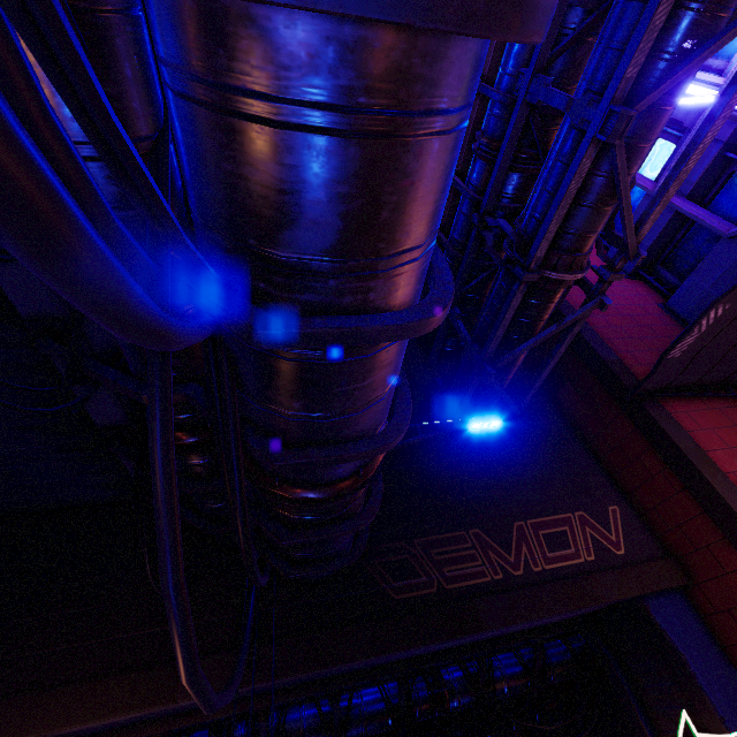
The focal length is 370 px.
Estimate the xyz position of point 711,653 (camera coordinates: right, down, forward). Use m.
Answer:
(6.56, 5.45, 7.05)

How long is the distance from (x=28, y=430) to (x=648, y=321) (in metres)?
14.7

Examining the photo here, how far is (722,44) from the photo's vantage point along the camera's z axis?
4.57 m

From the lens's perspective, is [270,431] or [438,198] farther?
[270,431]

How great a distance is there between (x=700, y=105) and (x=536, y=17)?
13.2 meters

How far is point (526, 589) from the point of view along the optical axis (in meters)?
7.07

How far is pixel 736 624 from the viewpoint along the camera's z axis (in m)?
6.88

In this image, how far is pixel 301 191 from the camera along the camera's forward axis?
1781 mm

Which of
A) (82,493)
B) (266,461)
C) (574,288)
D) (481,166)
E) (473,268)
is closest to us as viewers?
(266,461)

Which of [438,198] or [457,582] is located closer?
[438,198]

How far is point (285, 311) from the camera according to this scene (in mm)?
2297

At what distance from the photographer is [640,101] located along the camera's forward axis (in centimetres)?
489

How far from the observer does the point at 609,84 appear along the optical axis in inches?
197

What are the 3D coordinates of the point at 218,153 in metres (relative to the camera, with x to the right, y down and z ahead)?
(-0.72, -1.03, 1.76)

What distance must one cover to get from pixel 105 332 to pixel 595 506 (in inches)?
402

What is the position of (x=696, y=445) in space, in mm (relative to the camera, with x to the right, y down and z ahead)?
(6765, 1581, 7609)

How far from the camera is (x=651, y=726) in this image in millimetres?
7844

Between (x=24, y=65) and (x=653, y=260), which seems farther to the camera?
(x=653, y=260)

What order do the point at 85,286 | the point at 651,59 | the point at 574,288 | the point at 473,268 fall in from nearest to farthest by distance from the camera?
the point at 85,286 < the point at 651,59 < the point at 473,268 < the point at 574,288

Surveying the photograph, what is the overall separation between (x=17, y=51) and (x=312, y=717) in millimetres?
11468

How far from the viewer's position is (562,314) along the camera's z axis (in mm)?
10445

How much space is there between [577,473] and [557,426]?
1547mm

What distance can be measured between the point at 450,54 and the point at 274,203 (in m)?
1.01
